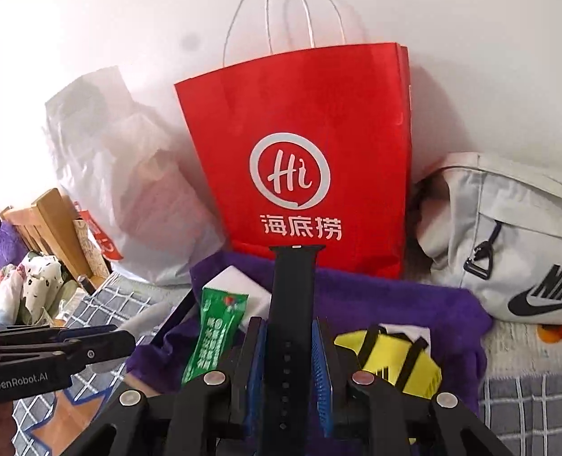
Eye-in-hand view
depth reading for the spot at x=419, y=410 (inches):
2.4
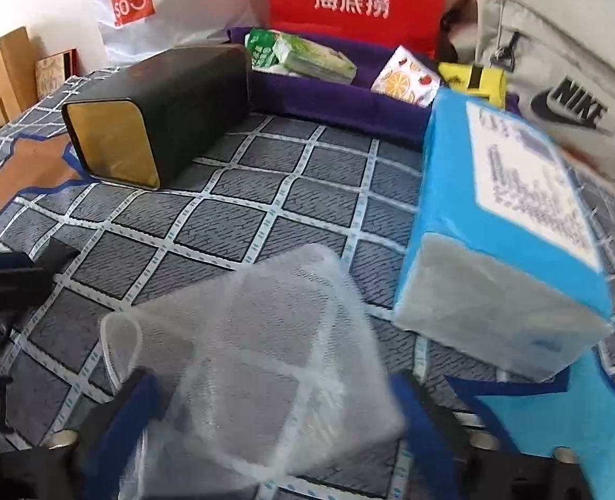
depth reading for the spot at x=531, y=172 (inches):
4.8
